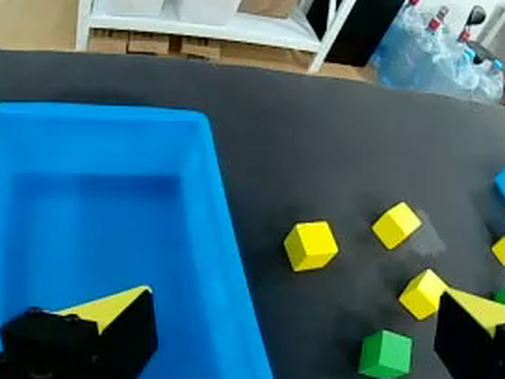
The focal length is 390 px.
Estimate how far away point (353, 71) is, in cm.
208.4
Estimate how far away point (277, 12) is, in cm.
177.7
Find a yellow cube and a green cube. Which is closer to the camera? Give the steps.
Yellow cube: at (310, 246), depth ~ 30.6 cm
Green cube: at (385, 357), depth ~ 25.9 cm
Compare the depths: 25.9 < 30.6
Answer: green cube
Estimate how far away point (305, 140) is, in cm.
43.2
